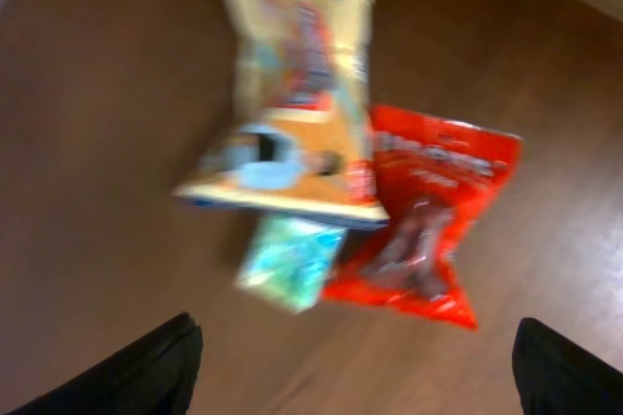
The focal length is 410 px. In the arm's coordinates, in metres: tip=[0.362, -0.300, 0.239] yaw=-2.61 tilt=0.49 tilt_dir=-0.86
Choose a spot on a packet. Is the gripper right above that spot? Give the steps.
Packet: pixel (292, 252)
Spot straight below the gripper: (382, 254)
Offset right in the picture: about -0.064 m
Offset up in the picture: about 0.001 m
Picture right, in the arm's axes = (cos(yaw), sin(yaw)) = (cos(-2.61), sin(-2.61)) = (-0.862, -0.507)
Picture up, in the arm's axes = (-sin(yaw), cos(yaw)) = (0.507, -0.862)
Move = offset right * picture right + offset up * picture up = -0.064 * (-0.862, -0.507) + 0.001 * (0.507, -0.862) = (0.056, 0.032) m
Target = tip + move = (0.362, -0.300) + (0.056, 0.032) = (0.418, -0.268) m
Length of the move = sqrt(0.056^2 + 0.032^2) = 0.064 m
Lined up (within 0.02 m)? 0.064 >= 0.02, so no
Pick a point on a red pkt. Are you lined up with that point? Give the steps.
Red pkt: pixel (446, 161)
Spot straight below the gripper: (382, 254)
Offset right in the picture: about 0.048 m
Offset up in the picture: about 0.069 m
Picture right, in the arm's axes = (cos(yaw), sin(yaw)) = (cos(-2.61), sin(-2.61)) = (-0.862, -0.507)
Picture up, in the arm's axes = (-sin(yaw), cos(yaw)) = (0.507, -0.862)
Move = offset right * picture right + offset up * picture up = 0.048 * (-0.862, -0.507) + 0.069 * (0.507, -0.862) = (-0.006, -0.084) m
Target = tip + move = (0.362, -0.300) + (-0.006, -0.084) = (0.356, -0.384) m
Length of the move = sqrt((-0.006)^2 + (-0.084)^2) = 0.084 m
Lined up (within 0.02 m)? 0.084 >= 0.02, so no
